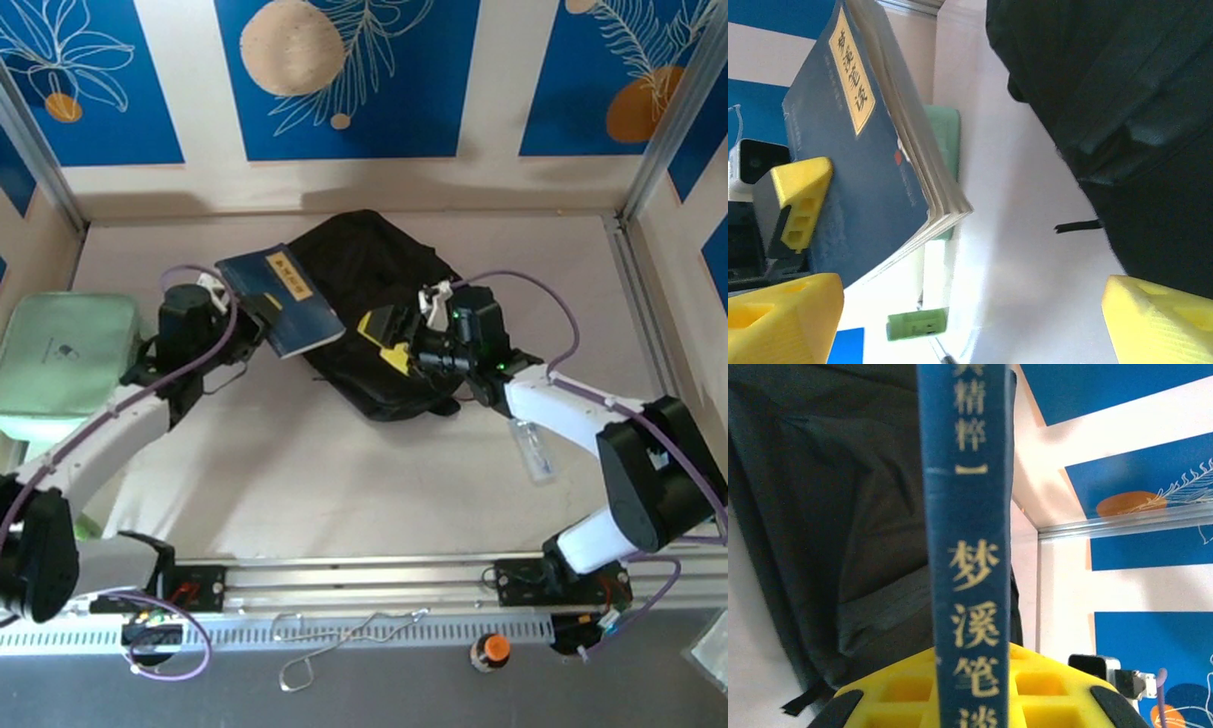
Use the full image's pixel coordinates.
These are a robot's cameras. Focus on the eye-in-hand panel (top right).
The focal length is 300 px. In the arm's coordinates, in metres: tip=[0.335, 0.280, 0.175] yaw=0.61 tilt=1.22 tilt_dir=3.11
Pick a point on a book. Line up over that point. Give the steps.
Book: at (857, 167)
Spot straight below the gripper: (1190, 266)
Gap right in the image ≈ -0.093 m
Gap up in the image ≈ 0.052 m
Image right, in the arm's axes = (cos(yaw), sin(yaw)) = (cos(0.61), sin(0.61)) = (0.820, 0.573)
Image up, in the arm's axes = (-sin(yaw), cos(yaw)) = (-0.573, 0.820)
Move = gap right × image right + gap up × image up = -0.093 × (0.820, 0.573) + 0.052 × (-0.573, 0.820) = (-0.106, -0.011) m
New position = tip + move = (0.335, 0.280) + (-0.106, -0.011) = (0.229, 0.269) m
Length of the move = √((-0.106)² + (-0.011)²) = 0.107 m
Lined up to begin with (within 0.02 m)? 0.107 ≥ 0.02, so no
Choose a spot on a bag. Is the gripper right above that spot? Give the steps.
Bag: at (1123, 99)
Spot straight below the gripper: (1190, 266)
Gap right in the image ≈ -0.019 m
Gap up in the image ≈ 0.089 m
Image right, in the arm's axes = (cos(yaw), sin(yaw)) = (cos(0.61), sin(0.61)) = (0.820, 0.573)
Image up, in the arm's axes = (-sin(yaw), cos(yaw)) = (-0.573, 0.820)
Move = gap right × image right + gap up × image up = -0.019 × (0.820, 0.573) + 0.089 × (-0.573, 0.820) = (-0.067, 0.062) m
New position = tip + move = (0.335, 0.280) + (-0.067, 0.062) = (0.268, 0.342) m
Length of the move = √((-0.067)² + 0.062²) = 0.091 m
Lined up (within 0.02 m)? 0.091 ≥ 0.02, so no
